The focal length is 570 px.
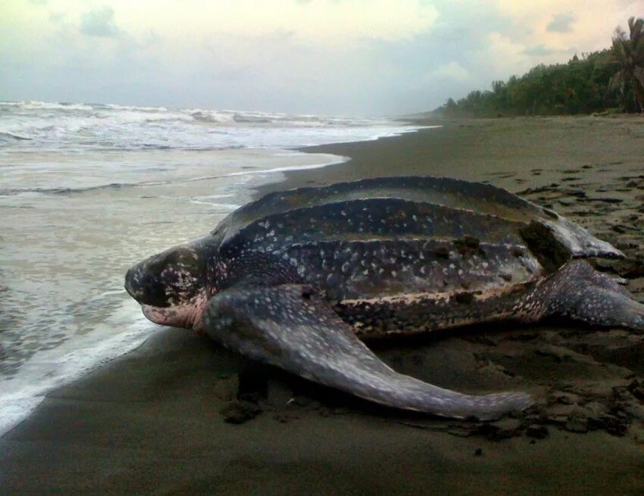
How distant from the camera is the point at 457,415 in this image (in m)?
1.52

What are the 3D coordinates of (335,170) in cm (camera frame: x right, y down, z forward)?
(19, -109, 803)

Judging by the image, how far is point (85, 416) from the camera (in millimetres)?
1697

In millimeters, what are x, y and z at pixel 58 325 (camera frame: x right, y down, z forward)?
(-1107, 328, 2398)

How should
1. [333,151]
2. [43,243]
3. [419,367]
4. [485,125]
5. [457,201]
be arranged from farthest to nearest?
[485,125]
[333,151]
[43,243]
[457,201]
[419,367]

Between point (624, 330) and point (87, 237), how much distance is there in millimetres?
3289

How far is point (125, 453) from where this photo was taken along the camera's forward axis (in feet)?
4.79

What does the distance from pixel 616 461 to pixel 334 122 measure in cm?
3186

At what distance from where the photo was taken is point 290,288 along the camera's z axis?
200cm

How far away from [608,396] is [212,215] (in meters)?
3.63

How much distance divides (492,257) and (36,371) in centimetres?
174

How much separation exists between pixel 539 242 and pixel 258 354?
1353mm

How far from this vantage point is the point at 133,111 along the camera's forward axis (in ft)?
86.1

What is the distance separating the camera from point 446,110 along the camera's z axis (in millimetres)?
77750

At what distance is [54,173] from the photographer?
7672mm

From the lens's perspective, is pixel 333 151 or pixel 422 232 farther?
pixel 333 151

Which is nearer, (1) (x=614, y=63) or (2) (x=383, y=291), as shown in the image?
(2) (x=383, y=291)

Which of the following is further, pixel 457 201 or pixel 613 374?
pixel 457 201

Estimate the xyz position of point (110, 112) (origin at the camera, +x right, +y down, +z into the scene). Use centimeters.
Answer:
(-891, -573, 2408)

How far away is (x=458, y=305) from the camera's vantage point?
2.17m

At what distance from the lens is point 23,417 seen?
1688 millimetres

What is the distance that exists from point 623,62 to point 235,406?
36451 mm

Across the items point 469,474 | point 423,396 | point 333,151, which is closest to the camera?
point 469,474
